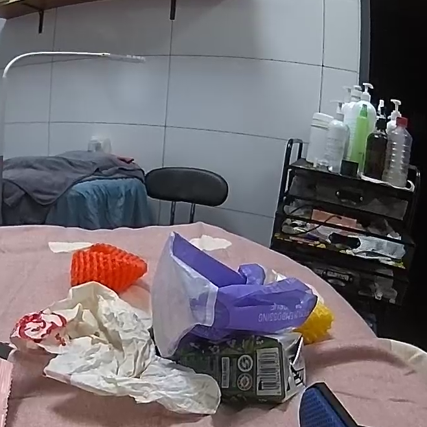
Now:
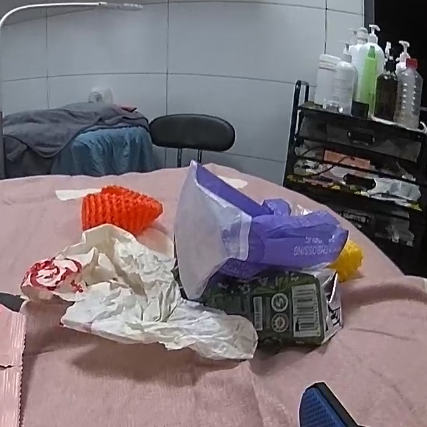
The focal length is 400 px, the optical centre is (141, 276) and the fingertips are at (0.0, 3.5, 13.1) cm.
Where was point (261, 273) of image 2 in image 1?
[229, 335]
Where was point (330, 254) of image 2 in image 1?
[296, 320]
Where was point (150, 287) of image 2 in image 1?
[128, 344]
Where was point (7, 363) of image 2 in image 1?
out of view
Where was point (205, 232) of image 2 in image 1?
[177, 300]
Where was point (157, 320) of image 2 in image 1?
[130, 375]
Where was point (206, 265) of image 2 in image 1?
[176, 329]
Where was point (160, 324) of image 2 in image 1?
[132, 380]
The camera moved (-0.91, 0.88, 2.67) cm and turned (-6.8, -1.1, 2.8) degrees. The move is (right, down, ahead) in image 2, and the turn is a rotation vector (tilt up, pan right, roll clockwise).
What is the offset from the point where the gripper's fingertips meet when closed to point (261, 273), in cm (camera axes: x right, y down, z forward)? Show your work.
Match in image 1: (229, 335)
Lens distortion: too large to triangulate
Depth ≈ 25.0 cm
Right of the camera ≈ 7.8 cm
Down from the camera ≈ -0.2 cm
From the fingertips = (right, down, depth) - fingertips = (7.8, -0.2, 25.0) - (0.0, 3.5, 13.1) = (7.8, -3.7, 11.9) cm
Between the fingers? no
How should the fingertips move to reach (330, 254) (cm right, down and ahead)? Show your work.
Match in image 1: (296, 320)
Lens distortion: too large to triangulate
Depth ≈ 25.3 cm
Right of the camera ≈ 13.1 cm
Down from the camera ≈ -1.5 cm
From the fingertips = (right, down, depth) - fingertips = (13.1, -1.5, 25.3) - (0.0, 3.5, 13.1) = (13.1, -5.0, 12.2) cm
Between the fingers? no
